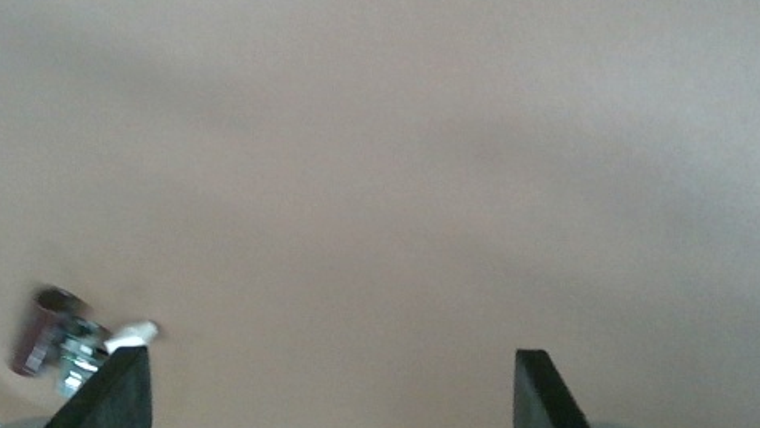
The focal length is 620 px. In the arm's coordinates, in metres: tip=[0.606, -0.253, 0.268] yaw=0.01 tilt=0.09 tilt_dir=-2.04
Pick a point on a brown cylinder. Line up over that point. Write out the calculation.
Brown cylinder: at (55, 305)
Where the gripper would land: (372, 172)
Error right in the picture ~ -0.233 m
Error up in the picture ~ -0.094 m
Picture right, in the arm's axes = (cos(yaw), sin(yaw)) = (cos(0.01), sin(0.01)) = (1.000, 0.010)
Picture up, in the arm's axes = (-sin(yaw), cos(yaw)) = (-0.010, 1.000)
Move = error right * picture right + error up * picture up = -0.233 * (1.000, 0.010) + (-0.094) * (-0.010, 1.000) = (-0.232, -0.096) m
New position = tip + move = (0.606, -0.253) + (-0.232, -0.096) = (0.374, -0.349) m
Length of the move = sqrt((-0.232)**2 + (-0.096)**2) = 0.251 m
Lined up already (within 0.02 m)? 0.251 >= 0.02, so no
